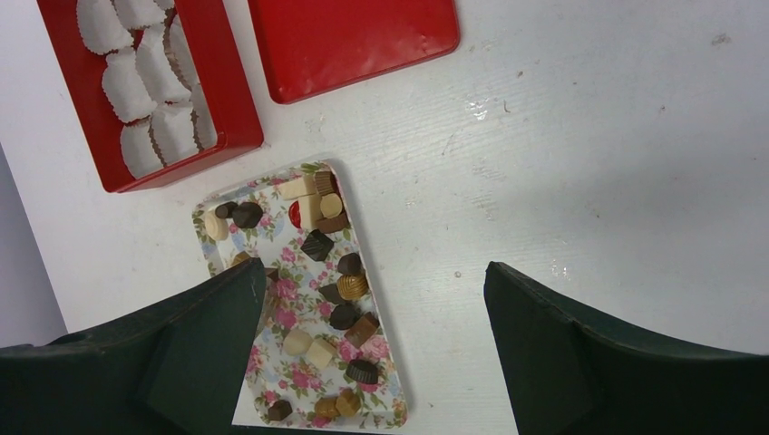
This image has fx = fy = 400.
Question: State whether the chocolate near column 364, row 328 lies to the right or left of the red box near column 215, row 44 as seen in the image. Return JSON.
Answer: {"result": "right"}

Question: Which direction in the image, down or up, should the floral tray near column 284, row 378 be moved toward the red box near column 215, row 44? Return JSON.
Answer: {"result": "up"}

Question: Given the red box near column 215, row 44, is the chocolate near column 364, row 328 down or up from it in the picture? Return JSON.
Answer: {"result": "down"}

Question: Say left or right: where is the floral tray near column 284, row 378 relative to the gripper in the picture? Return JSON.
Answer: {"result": "left"}

